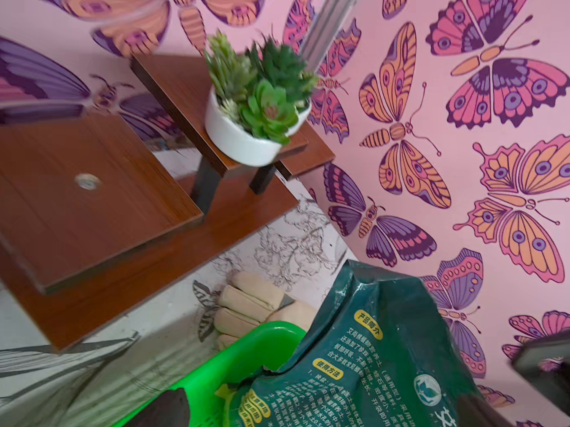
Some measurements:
> Taking leftward in the camera view as positive, is the sideways position of the potted succulent minus that of the gripper negative or positive?
positive
> If this photo were mirrored horizontally, on which side of the gripper would the potted succulent appear, left or right?
right
